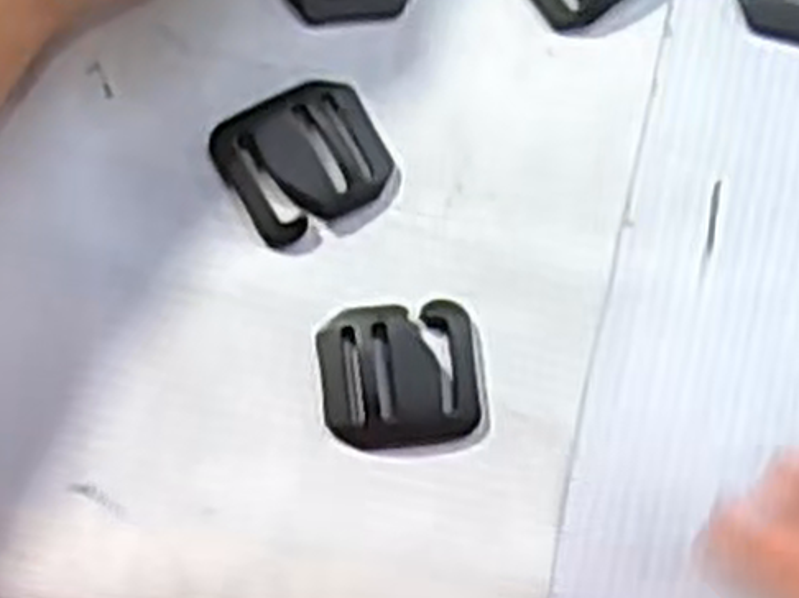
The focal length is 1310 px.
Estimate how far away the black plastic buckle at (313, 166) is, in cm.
29.5
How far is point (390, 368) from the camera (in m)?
0.291
